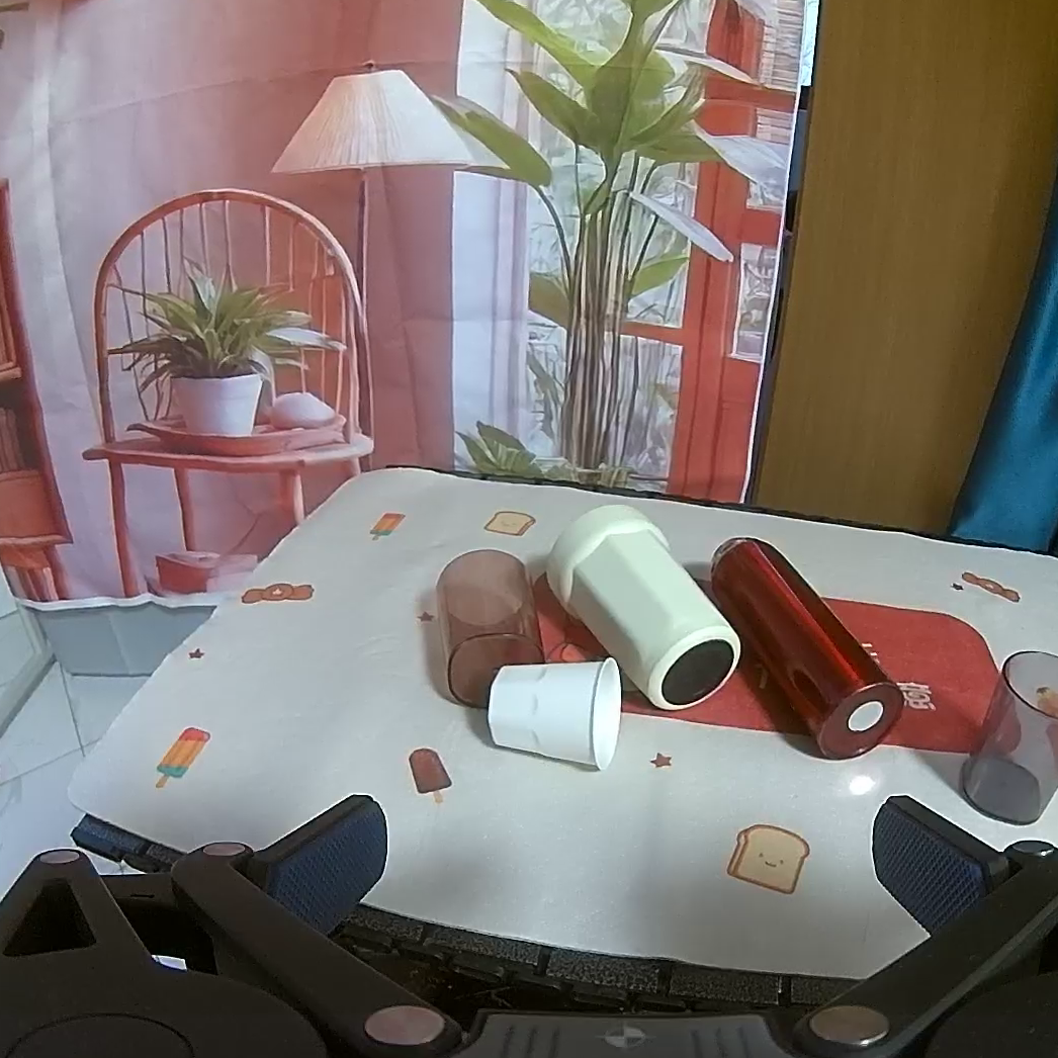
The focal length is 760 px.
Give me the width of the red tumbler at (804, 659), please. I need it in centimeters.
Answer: 6.3 centimeters wide.
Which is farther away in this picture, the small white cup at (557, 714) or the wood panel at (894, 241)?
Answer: the wood panel
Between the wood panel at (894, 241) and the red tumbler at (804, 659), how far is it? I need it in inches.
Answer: About 20.1 inches.
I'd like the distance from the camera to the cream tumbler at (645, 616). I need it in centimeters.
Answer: The depth is 47.4 centimeters.
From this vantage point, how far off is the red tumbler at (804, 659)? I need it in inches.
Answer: Somewhere near 18.9 inches.
